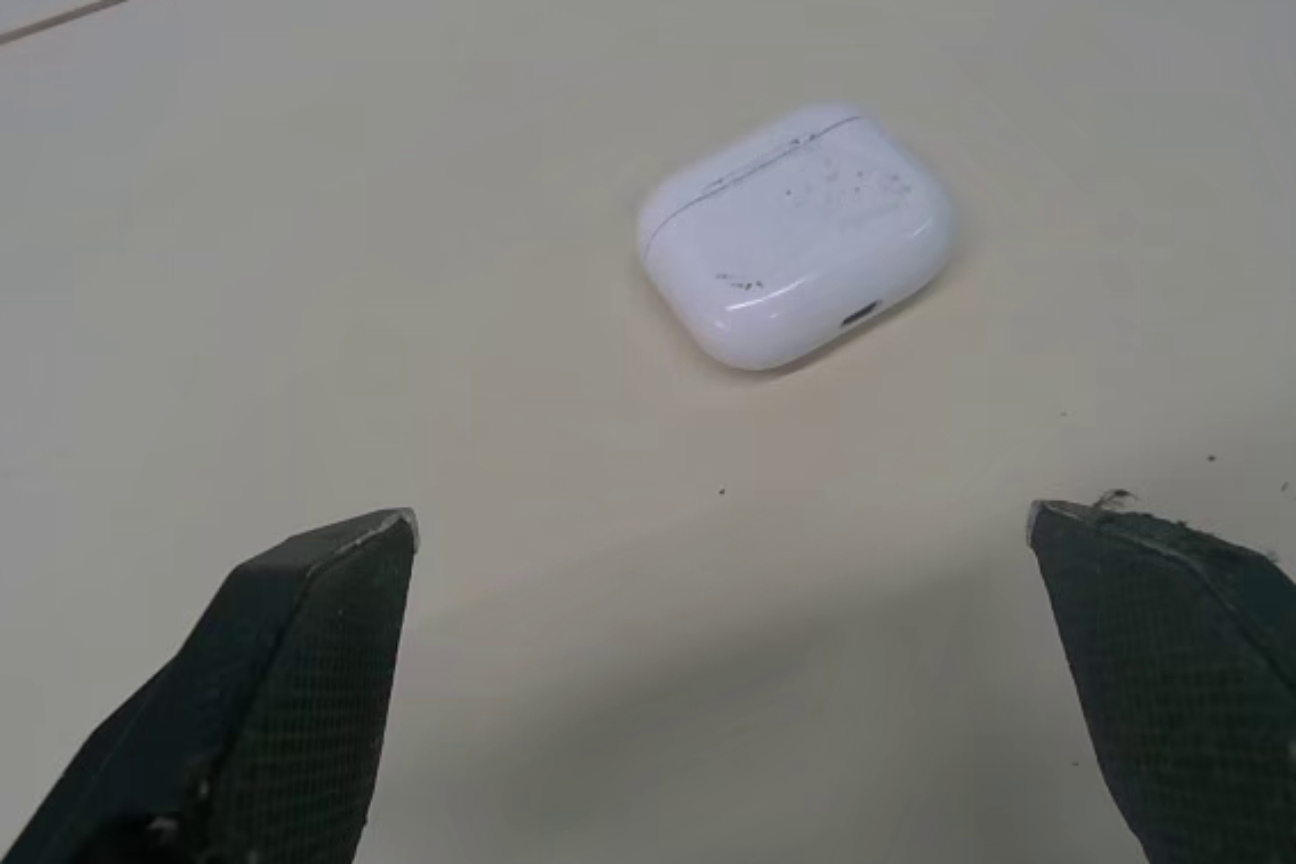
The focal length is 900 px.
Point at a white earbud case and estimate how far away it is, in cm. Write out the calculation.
Location: (812, 225)
Endpoints: (669, 303), (922, 166)
Apparent size = √((922 - 669)² + (303 - 166)²) = 288 px
Physical size ≈ 5.0 cm
Distance from the camera = focal length × physical size / apparent size = 900 × 5.0 / 288 = 15.6 cm
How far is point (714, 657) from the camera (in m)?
0.128
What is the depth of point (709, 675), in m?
0.126
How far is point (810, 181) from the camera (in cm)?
16.0
